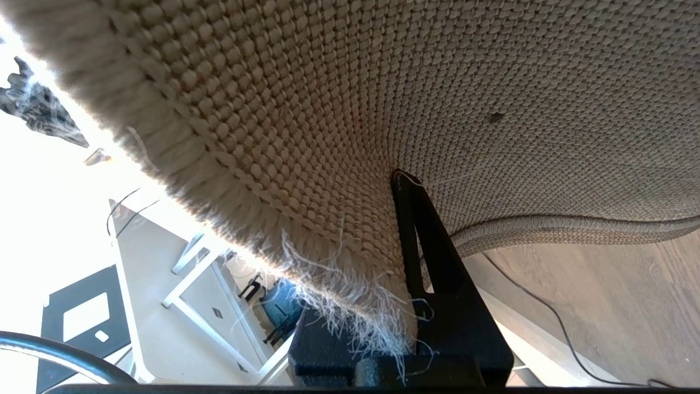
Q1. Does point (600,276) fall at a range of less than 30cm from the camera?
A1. no

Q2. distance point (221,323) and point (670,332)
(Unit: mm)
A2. 1090mm

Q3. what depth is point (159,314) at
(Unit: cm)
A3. 92.5cm

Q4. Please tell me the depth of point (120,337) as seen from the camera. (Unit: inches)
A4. 31.9in

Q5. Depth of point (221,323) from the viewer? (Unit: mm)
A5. 1128mm

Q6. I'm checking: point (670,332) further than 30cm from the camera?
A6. yes

